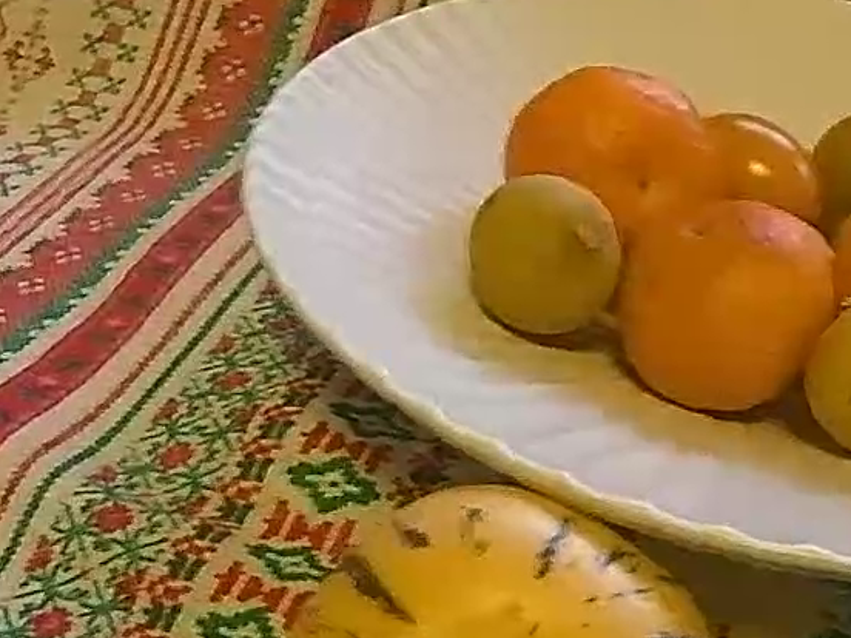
<question>If you trim the photo inward from its left edge, which gets cut off first, the orange fruit at pixel (725, 299) or the brown-green round fruit at pixel (546, 244)?</question>
<answer>The brown-green round fruit</answer>
<question>After turning the image a quarter turn clockwise, would the brown-green round fruit at pixel (546, 244) sit below or above the orange fruit at pixel (725, 299)?</question>
<answer>Above</answer>
